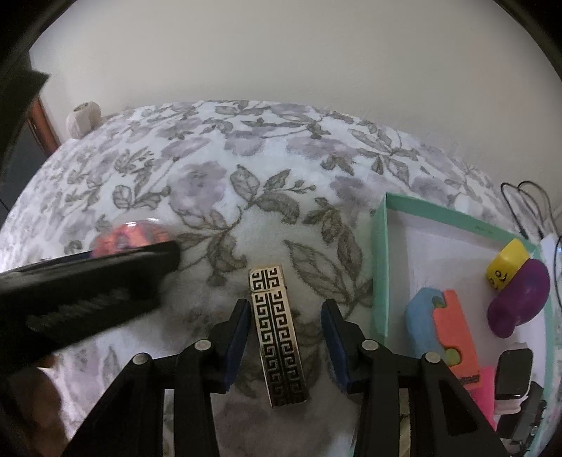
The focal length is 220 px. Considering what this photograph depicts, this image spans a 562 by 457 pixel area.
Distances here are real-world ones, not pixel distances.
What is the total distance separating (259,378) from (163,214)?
148 millimetres

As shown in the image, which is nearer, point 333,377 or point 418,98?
point 333,377

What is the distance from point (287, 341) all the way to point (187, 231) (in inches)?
4.34

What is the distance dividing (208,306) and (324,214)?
10.5 cm

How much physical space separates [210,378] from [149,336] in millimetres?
84

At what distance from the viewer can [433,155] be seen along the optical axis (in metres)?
0.22

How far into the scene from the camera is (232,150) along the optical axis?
20.7 cm

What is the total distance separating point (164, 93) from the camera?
33.3 cm

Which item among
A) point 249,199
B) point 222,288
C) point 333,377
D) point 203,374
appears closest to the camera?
point 203,374

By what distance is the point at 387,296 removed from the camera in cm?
9.7

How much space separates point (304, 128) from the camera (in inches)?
9.12

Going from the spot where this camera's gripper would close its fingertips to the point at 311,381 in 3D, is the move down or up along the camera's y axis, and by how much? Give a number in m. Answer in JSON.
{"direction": "down", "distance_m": 0.038}

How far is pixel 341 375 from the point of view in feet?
0.22

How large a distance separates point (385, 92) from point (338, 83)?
0.07 metres

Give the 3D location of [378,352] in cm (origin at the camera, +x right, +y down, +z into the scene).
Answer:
(3.5, 4.0, 6.9)

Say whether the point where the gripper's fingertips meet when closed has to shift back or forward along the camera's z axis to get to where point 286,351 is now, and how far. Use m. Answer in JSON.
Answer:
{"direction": "back", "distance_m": 0.029}

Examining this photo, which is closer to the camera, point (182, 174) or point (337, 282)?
point (337, 282)

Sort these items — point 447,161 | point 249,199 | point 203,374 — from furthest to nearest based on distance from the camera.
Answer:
point 447,161 → point 249,199 → point 203,374

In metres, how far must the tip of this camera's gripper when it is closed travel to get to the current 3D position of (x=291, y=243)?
0.04

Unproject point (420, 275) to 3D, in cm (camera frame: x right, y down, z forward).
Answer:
(9.7, 1.9, 13.2)

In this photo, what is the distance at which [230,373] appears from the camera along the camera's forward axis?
6.8cm

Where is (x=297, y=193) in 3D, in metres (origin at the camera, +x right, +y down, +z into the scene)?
(0.010, -0.045, 0.173)

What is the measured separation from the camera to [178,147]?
0.22m

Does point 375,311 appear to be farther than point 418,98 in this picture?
No

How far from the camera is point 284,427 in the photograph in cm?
8.9

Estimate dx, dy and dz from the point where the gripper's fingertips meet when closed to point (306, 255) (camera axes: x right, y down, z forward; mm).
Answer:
(13, -31, 15)

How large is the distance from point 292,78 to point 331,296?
1.069 ft
